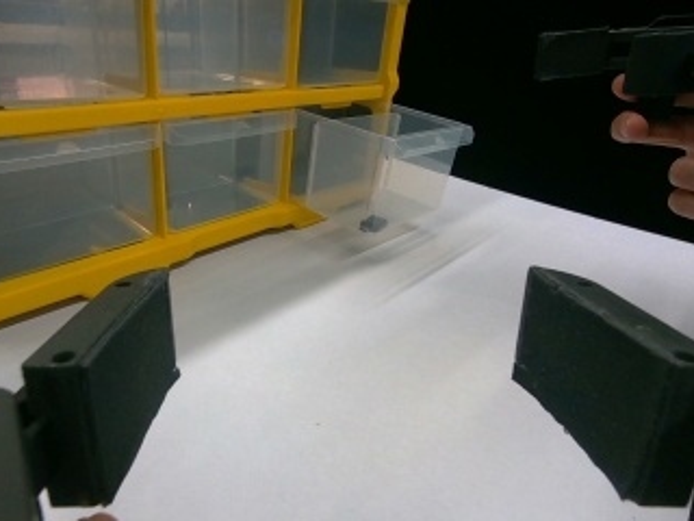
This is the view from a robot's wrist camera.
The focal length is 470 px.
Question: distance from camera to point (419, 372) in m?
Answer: 0.278 m

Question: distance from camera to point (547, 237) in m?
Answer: 0.492 m

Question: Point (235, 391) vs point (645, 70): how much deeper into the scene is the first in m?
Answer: 0.037 m

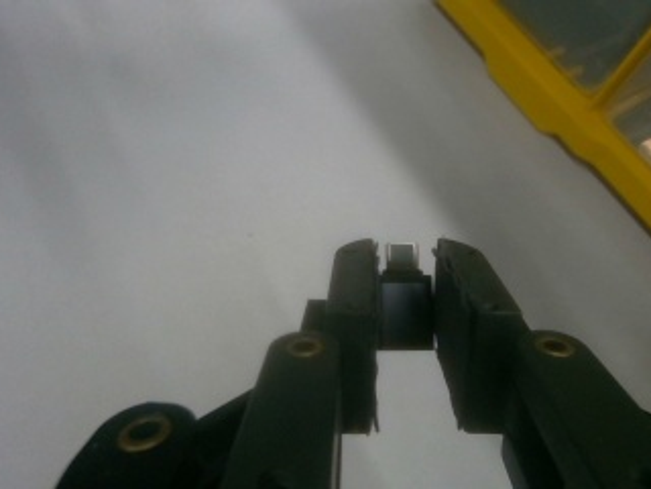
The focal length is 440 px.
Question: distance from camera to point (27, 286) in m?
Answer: 0.185 m

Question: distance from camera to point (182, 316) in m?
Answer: 0.183 m

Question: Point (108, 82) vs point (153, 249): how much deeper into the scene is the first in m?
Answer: 0.039 m

